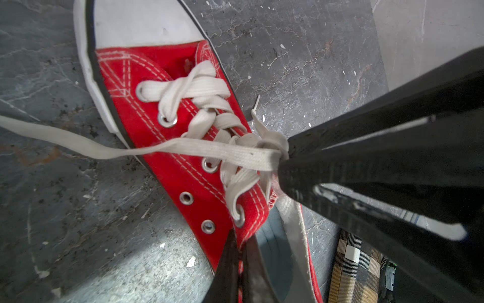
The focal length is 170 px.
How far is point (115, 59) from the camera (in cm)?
8.4
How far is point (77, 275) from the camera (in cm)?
9.9
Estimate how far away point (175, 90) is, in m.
0.089
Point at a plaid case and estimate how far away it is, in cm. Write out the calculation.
Location: (355, 277)
Edges: (333, 265), (379, 271)
Size in pixels = √((379 − 333)² + (271 − 265)²) = 46 px
True size ≈ 6.0 cm
Depth = focal length × true size / size in pixels = 170 × 6.0 / 46 = 22.2 cm
